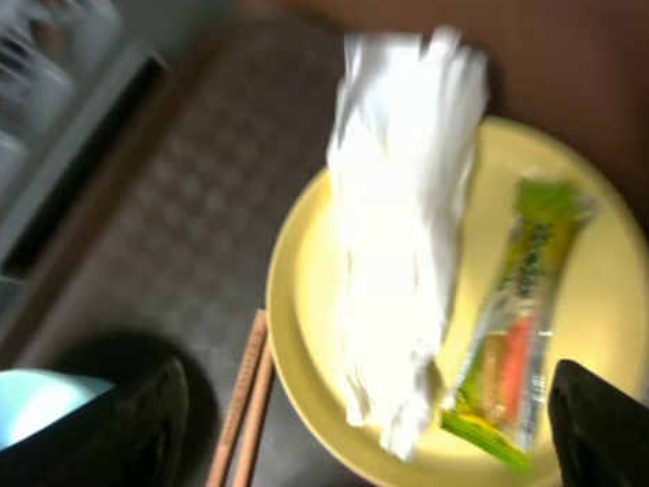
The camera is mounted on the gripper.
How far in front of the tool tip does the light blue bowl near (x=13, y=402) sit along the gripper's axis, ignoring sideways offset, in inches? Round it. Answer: 4
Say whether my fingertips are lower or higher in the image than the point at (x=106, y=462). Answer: higher
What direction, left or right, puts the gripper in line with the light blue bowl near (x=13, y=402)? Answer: left
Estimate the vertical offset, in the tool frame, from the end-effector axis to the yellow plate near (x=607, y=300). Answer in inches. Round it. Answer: down 2
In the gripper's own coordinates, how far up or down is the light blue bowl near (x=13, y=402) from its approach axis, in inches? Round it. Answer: down 4
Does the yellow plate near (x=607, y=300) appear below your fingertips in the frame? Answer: no
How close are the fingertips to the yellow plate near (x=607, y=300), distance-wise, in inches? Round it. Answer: 7
